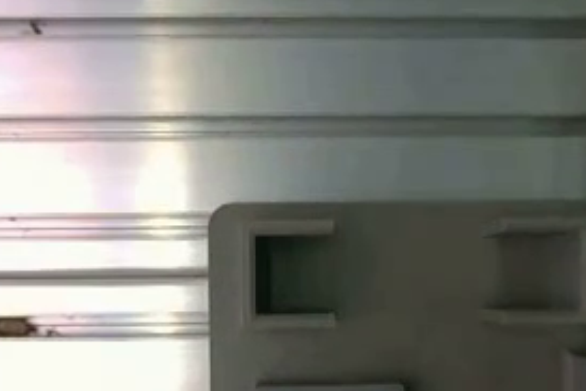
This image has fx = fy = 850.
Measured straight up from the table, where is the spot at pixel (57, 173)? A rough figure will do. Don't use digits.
Zero centimetres.
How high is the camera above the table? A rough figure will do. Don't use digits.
Thirty-four centimetres.
